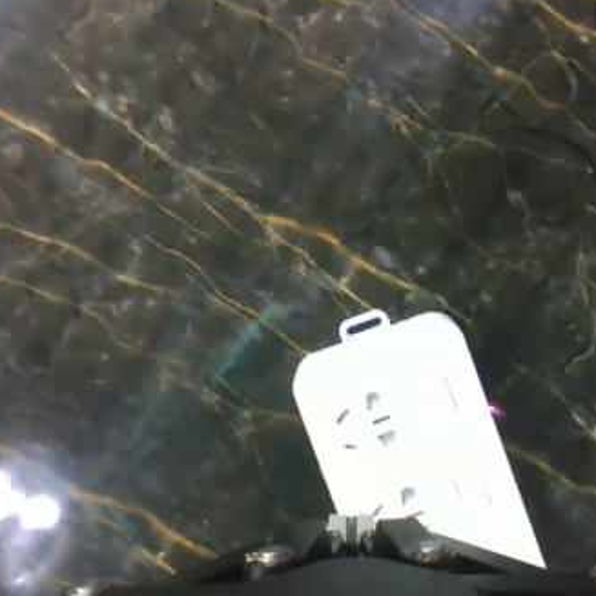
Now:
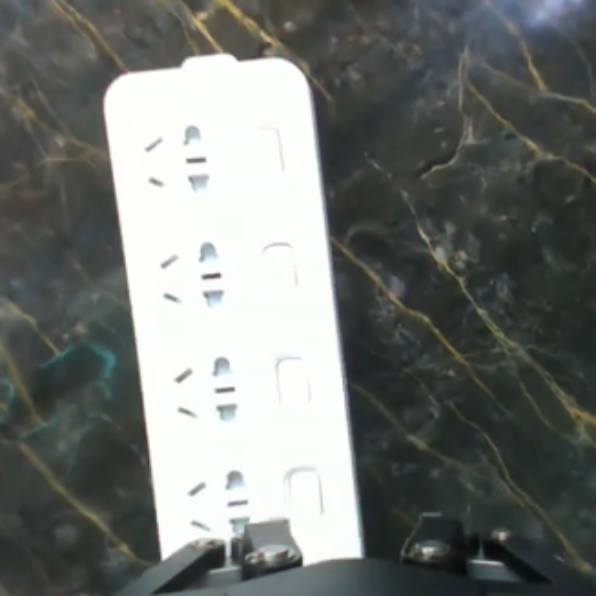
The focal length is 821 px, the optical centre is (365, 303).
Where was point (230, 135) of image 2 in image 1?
[406, 392]
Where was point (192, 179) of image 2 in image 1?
[382, 437]
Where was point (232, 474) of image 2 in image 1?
out of view
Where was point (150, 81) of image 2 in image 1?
[327, 360]
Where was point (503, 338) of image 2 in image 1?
out of view
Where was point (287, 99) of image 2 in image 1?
[446, 347]
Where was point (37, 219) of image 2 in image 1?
[241, 485]
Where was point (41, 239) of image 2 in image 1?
[248, 501]
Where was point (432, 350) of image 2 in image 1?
out of view
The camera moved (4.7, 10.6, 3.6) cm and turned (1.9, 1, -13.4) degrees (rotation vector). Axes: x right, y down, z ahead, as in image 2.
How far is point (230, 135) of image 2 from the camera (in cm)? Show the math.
Same point in image 1: (406, 392)
Lens distortion: small
Corrected for the turn = (406, 392) rotated by (-1.9, -1, 13.4) degrees = (367, 425)
Shift in y = 425 - 135 = 290 px
Pixels from centre = 425 - 303 = 122 px
Depth = (focal length * move down - pixels from centre * move ahead) / shift = (821 * 10.6 - 122 * 3.6) / 290 = (8702.6 - 439.2) / 290 = 8263.4 / 290 = 28.5 cm
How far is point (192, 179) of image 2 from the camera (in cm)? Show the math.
Same point in image 1: (382, 437)
Lens distortion: small
Corrected for the turn = (382, 437) rotated by (-1.9, -1, 13.4) degrees = (333, 464)
Shift in y = 464 - 179 = 285 px
Pixels from centre = 464 - 303 = 161 px
Depth = (focal length * move down - pixels from centre * move ahead) / shift = (821 * 10.6 - 161 * 3.6) / 285 = (8702.6 - 579.6) / 285 = 8123 / 285 = 28.5 cm
